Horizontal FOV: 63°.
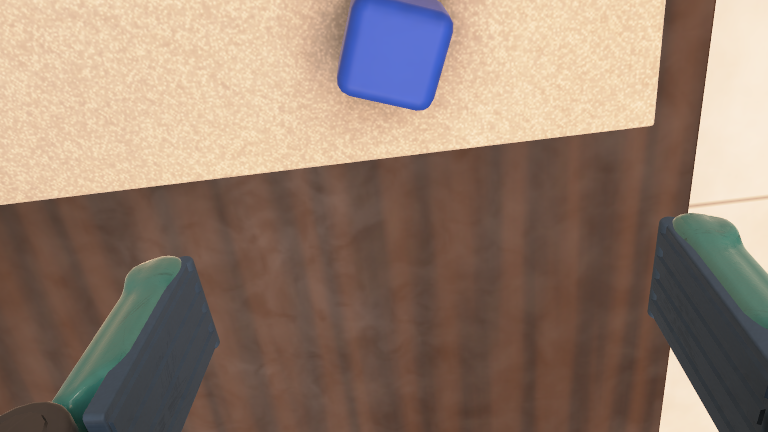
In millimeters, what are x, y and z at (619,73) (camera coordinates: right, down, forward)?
(134, -81, 353)

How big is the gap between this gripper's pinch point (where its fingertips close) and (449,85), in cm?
23.7

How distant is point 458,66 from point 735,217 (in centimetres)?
83.4

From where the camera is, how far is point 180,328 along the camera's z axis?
0.406 ft

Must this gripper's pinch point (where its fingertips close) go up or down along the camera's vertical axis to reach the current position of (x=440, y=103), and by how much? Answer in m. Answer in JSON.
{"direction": "up", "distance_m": 0.079}

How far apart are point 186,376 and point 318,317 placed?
0.408 metres

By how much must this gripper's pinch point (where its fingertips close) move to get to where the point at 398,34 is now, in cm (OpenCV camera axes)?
(-0.2, -9.9, 15.4)

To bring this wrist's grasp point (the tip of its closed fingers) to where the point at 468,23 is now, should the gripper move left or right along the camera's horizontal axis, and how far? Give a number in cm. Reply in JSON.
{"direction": "right", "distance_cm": 3.7}

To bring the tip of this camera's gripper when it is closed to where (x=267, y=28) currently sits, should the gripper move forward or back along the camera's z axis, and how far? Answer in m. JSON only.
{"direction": "forward", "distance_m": 0.200}

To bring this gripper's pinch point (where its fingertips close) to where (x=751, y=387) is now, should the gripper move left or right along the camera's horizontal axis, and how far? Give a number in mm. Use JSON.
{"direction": "right", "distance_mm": 48}

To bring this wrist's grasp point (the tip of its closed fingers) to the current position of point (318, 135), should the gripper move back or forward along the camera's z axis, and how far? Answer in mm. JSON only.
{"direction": "forward", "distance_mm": 230}

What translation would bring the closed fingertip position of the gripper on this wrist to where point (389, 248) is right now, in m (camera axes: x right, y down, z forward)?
(-0.004, 0.012, 0.362)

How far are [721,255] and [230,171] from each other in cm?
30.7

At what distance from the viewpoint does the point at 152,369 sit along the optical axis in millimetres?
110

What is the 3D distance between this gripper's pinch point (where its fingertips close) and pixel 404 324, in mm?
407

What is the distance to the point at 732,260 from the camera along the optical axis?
0.358 feet

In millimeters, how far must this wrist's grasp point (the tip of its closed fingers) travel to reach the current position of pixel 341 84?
187

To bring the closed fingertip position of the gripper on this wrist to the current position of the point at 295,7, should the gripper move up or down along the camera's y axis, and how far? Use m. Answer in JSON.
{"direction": "up", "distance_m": 0.125}

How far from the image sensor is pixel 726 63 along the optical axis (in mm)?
874

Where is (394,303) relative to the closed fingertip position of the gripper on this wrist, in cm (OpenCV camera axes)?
(0.0, 6.0, 38.8)
